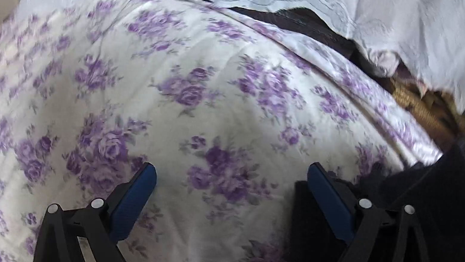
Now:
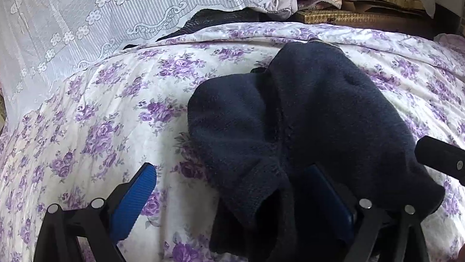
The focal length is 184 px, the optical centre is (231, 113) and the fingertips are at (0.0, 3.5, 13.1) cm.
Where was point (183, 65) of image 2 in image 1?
[275, 89]
